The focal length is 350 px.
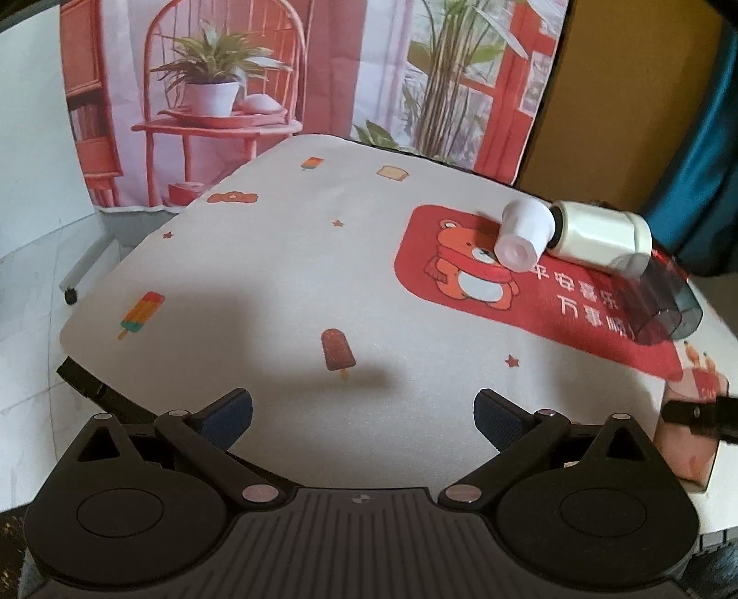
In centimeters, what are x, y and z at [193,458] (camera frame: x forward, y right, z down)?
(6.9, -4.0, 3.5)

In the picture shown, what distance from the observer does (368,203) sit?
0.381m

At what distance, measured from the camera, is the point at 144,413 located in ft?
0.599

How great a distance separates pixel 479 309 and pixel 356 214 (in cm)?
16.6

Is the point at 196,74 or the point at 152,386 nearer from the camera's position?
the point at 152,386

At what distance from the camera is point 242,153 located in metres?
0.688

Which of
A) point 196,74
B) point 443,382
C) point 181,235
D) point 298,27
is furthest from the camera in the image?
point 196,74

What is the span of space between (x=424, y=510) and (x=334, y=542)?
18mm

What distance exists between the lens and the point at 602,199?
522mm

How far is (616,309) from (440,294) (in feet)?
0.762

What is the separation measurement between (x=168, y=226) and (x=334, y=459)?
0.281 m

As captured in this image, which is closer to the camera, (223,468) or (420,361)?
(223,468)

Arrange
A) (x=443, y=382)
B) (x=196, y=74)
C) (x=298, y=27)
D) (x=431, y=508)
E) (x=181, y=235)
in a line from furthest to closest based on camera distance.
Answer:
(x=196, y=74) > (x=298, y=27) > (x=181, y=235) > (x=443, y=382) > (x=431, y=508)

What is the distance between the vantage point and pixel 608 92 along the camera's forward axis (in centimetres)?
41.0

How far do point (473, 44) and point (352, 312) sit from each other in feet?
1.925

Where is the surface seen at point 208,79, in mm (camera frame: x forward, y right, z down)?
(557, -329, -495)

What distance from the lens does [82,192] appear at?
3.213 feet

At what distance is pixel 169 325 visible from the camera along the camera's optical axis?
0.229m

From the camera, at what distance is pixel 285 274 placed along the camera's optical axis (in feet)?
0.926

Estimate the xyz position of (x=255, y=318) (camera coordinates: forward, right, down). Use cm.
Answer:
(24.7, -7.9, 0.6)

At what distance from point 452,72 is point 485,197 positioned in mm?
312

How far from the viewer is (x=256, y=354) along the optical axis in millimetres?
227

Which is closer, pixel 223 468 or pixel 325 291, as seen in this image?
pixel 223 468
